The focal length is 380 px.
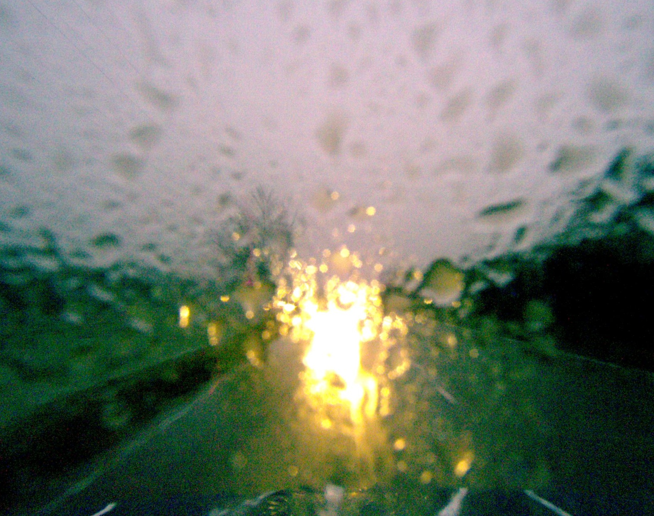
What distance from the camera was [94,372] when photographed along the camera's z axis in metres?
26.3

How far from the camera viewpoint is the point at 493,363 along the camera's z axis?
8614 millimetres

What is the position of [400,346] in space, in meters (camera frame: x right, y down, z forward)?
(2.36, 2.86, 11.73)

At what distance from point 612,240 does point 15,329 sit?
83318 mm

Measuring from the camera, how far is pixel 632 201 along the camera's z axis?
1459cm

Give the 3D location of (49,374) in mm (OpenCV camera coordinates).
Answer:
(-19225, 8132, 25958)

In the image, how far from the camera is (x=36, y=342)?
4624 cm

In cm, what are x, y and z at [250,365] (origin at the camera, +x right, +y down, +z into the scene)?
(-192, 274, 928)

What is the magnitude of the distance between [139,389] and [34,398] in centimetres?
1699

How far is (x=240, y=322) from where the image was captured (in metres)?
76.1

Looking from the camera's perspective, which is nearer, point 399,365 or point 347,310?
point 399,365

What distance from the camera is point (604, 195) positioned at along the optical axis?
52.2 feet

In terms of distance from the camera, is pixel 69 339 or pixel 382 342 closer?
pixel 382 342

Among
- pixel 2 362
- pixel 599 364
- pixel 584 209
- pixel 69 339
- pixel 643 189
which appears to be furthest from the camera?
pixel 69 339

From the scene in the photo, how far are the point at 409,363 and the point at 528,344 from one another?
4.89 m

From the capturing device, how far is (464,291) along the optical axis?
29001mm

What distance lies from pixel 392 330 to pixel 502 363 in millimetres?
8686

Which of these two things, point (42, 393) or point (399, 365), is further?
point (42, 393)

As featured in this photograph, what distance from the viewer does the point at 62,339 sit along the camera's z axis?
161ft

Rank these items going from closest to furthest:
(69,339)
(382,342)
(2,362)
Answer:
(382,342)
(2,362)
(69,339)

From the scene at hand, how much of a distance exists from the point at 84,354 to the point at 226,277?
16679 mm

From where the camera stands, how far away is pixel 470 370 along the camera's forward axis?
7921mm

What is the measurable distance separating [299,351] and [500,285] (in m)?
17.2
